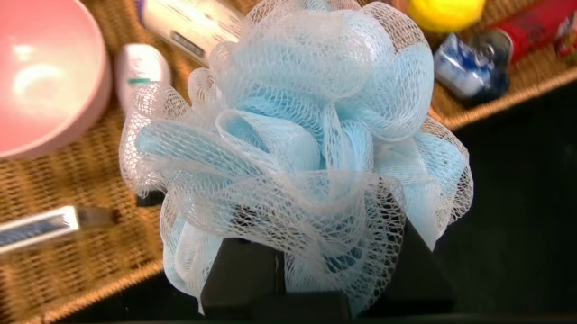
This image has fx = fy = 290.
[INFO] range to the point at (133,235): 0.26 metres
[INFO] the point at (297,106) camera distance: 0.09 metres
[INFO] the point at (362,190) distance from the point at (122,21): 0.33 metres
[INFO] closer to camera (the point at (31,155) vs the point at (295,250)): the point at (295,250)
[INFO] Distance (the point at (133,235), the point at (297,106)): 0.24 metres
